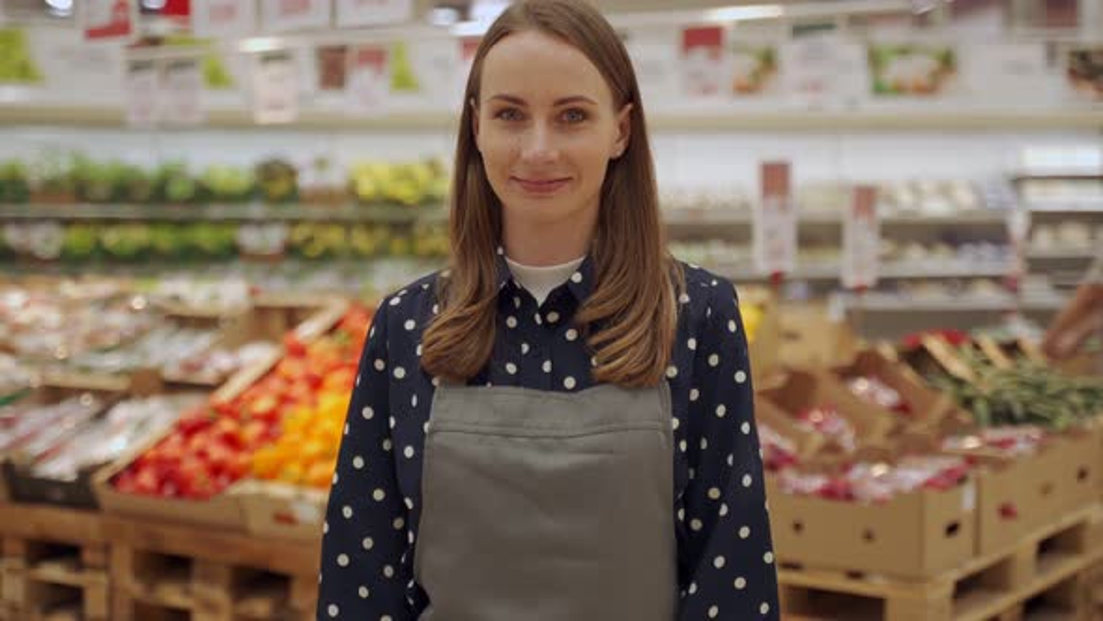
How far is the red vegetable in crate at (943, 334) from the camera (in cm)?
480.1
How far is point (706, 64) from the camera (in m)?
4.504
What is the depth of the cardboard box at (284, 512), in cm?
333.0
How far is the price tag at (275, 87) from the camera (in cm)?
498.4
